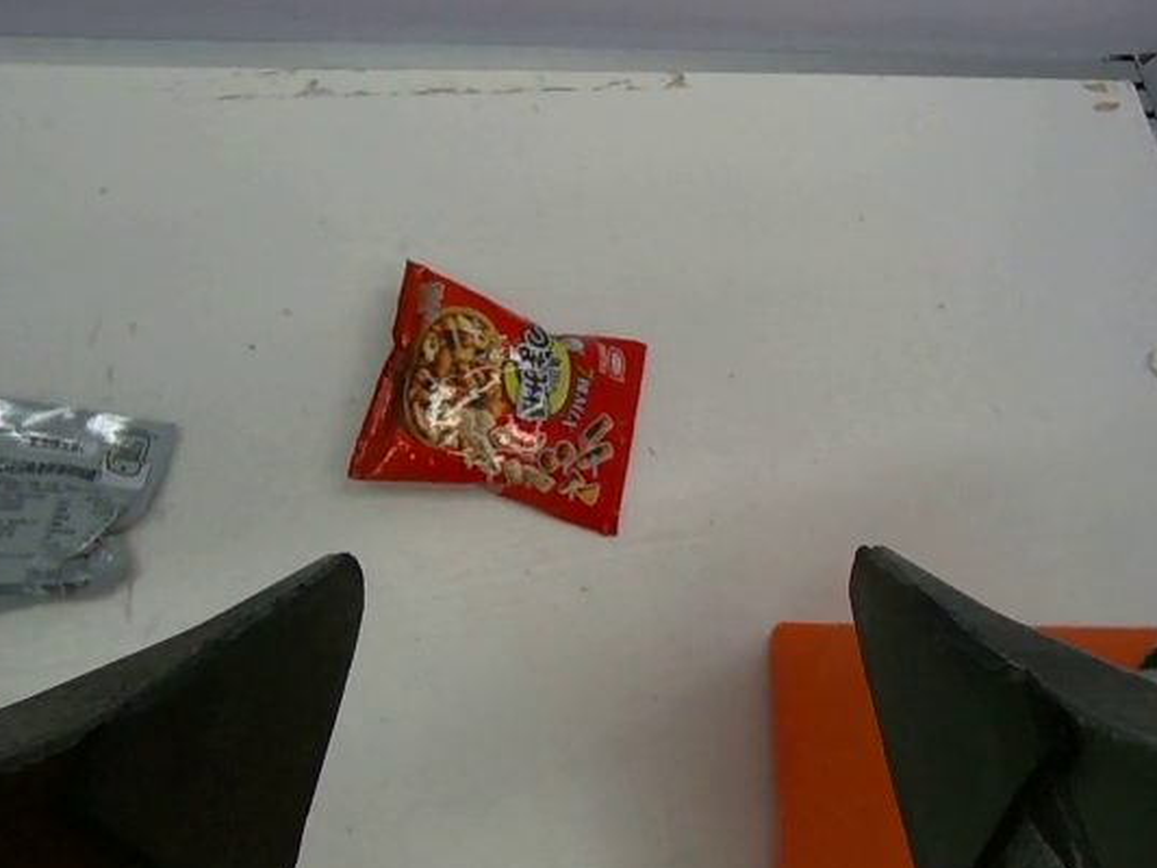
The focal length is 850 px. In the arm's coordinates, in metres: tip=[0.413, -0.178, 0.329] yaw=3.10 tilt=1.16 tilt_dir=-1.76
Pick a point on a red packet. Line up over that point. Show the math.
Red packet: at (498, 402)
Going straight down, the gripper lands at: (442, 635)
Offset right in the picture ≈ 0.016 m
Offset up in the picture ≈ 0.114 m
Picture right, in the arm's axes = (cos(yaw), sin(yaw)) = (cos(3.10), sin(3.10)) = (-0.999, 0.042)
Picture up, in the arm's axes = (-sin(yaw), cos(yaw)) = (-0.042, -0.999)
Move = offset right × picture right + offset up × picture up = 0.016 × (-0.999, 0.042) + 0.114 × (-0.042, -0.999) = (-0.021, -0.113) m
Goal = tip + move = (0.413, -0.178) + (-0.021, -0.113) = (0.392, -0.291) m
Length of the move = √((-0.021)² + (-0.113)²) = 0.115 m
Lined up already (within 0.02 m)? 0.115 ≥ 0.02, so no
